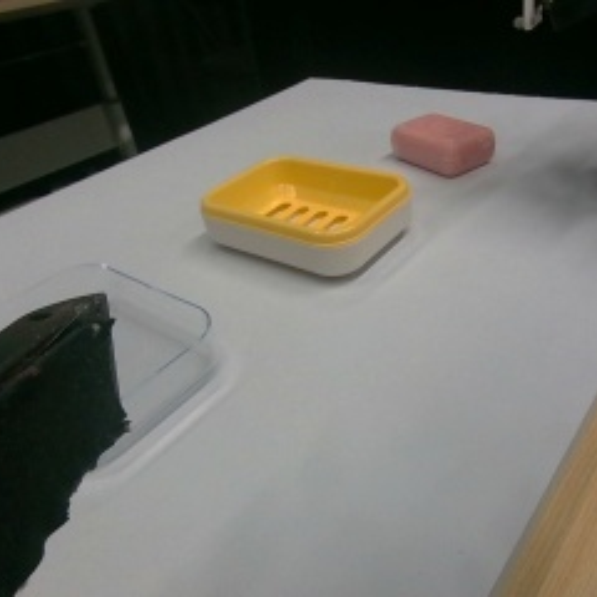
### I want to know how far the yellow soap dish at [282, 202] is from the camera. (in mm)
Close to 416 mm.

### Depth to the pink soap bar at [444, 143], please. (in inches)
Its depth is about 16.9 in.

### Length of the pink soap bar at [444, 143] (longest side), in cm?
Looks like 8.2 cm.

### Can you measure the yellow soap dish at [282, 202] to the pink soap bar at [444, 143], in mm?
Approximately 138 mm.

